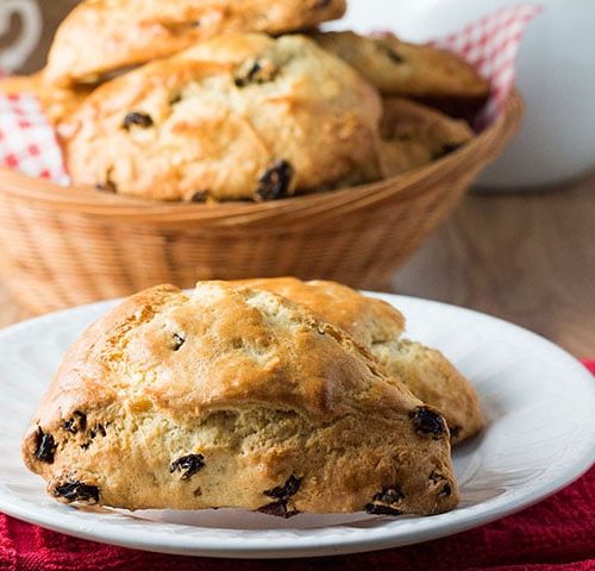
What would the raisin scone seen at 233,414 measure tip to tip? 10 centimeters
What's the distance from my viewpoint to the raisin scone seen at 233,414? 46 centimeters
